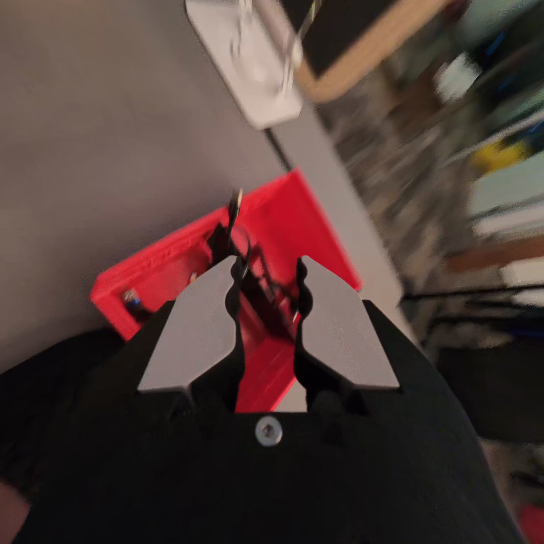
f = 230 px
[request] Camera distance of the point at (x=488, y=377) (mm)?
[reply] 895 mm
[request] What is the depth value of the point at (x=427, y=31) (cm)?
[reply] 361.5 cm
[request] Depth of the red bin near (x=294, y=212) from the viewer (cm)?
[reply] 37.2 cm
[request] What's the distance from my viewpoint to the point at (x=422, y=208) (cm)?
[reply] 251.0 cm
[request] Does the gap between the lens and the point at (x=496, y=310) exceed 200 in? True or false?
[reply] false
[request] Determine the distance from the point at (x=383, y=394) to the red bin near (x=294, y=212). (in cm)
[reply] 33.7 cm
